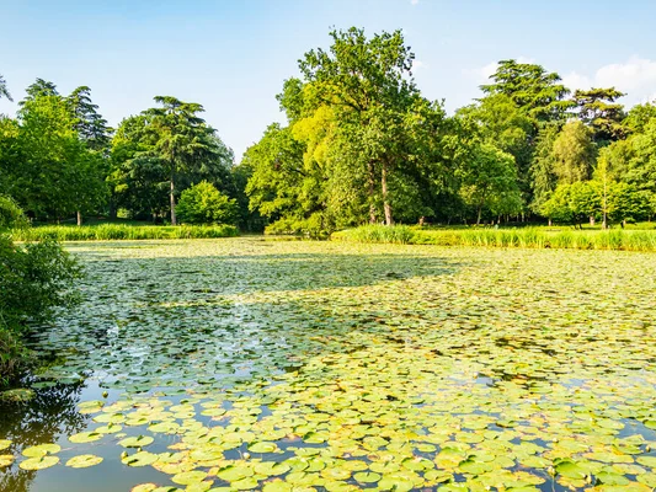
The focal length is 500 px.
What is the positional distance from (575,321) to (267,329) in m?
4.54

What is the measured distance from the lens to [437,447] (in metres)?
3.39

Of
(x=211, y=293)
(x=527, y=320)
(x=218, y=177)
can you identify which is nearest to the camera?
(x=527, y=320)

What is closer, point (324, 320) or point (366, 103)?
point (324, 320)

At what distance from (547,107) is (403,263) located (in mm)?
51664

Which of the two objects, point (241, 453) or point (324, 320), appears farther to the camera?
point (324, 320)

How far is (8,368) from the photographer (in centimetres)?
504

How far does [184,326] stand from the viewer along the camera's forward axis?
7397mm

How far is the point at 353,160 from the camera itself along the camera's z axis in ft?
103

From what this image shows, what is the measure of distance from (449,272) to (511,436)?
10.7 m

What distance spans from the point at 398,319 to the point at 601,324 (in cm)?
291

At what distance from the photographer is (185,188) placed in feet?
172

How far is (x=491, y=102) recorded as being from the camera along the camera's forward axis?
195 feet

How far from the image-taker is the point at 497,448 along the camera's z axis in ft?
11.0

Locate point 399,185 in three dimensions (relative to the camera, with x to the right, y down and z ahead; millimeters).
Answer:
(4667, -3985, 32744)

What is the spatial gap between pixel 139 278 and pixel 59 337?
21.1 ft

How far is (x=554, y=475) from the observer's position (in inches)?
119

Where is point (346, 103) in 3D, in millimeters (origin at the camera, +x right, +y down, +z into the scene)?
(1246, -9598, 33810)

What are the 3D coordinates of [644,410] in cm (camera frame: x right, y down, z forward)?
(255, 132, 403)

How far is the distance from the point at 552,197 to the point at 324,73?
85.2ft

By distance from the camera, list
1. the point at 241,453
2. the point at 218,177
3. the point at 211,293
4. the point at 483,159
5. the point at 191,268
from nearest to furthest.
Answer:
the point at 241,453
the point at 211,293
the point at 191,268
the point at 483,159
the point at 218,177

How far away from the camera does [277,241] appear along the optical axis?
3366cm
